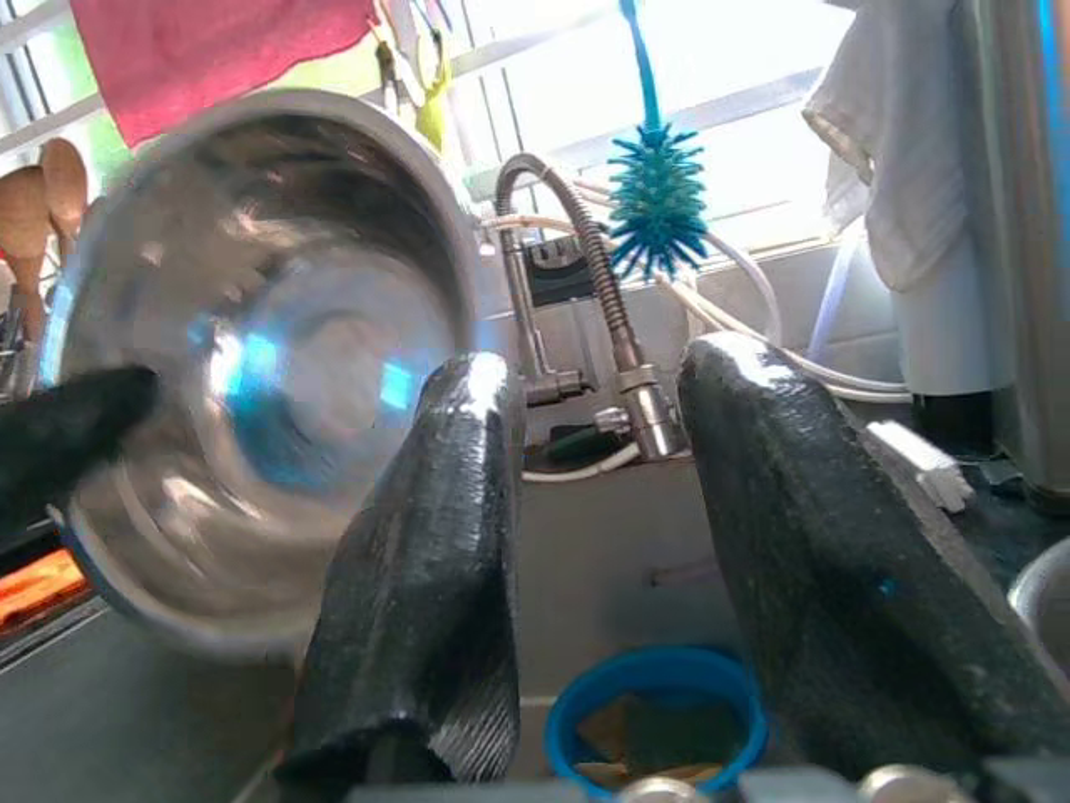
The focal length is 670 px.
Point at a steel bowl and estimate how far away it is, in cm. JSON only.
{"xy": [280, 260], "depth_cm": 20.8}
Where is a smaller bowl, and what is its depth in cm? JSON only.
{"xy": [656, 670], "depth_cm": 53.9}
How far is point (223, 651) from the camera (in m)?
0.172
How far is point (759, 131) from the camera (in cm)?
55.0
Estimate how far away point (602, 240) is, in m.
0.397
